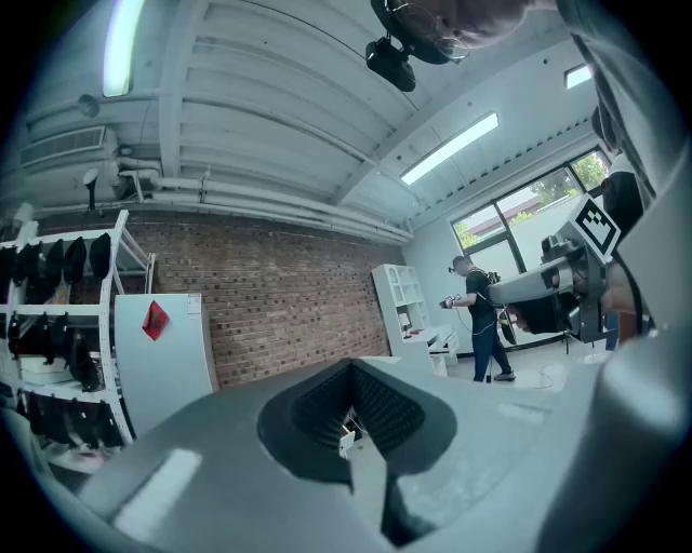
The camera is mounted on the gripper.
(1) The point at [251, 350] or the point at [429, 180], which one's closer?
Solution: The point at [251, 350]
(2) Tell me if the point at [209, 213] is beyond 0.55 m from the camera.
Solution: Yes
(3) Any idea how far the point at [429, 180] is from the point at [209, 213]?
Solution: Around 2.87 m
(4) How far is the point at [367, 338] from where the picture was taken?
Solution: Around 2.05 m
(5) If I'm looking through this camera, how far away is the point at [372, 187]?
Solution: Around 2.07 m
(6) Which is the more faraway one, the point at [318, 187] or the point at [482, 221]?
Solution: The point at [482, 221]
(7) Let me check the distance from the point at [318, 187] to the point at [482, 221].
Solution: Around 2.89 m
